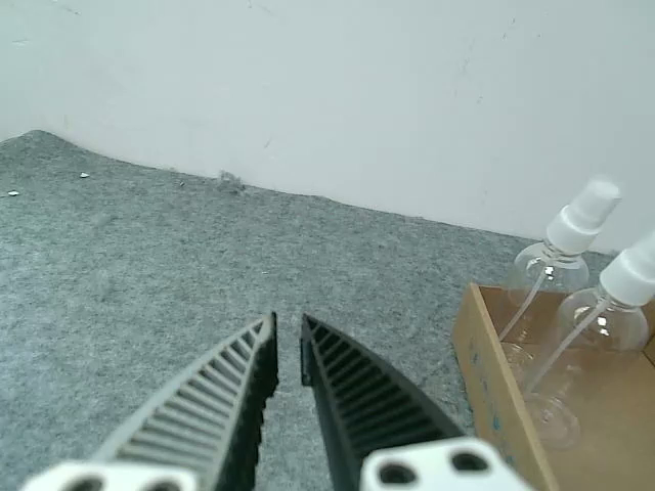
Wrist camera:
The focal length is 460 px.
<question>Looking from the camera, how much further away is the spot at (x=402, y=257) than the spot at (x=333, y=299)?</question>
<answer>~6.0 cm</answer>
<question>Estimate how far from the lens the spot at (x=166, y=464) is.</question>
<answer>~7.6 cm</answer>
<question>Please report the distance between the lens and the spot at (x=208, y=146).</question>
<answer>~50.1 cm</answer>
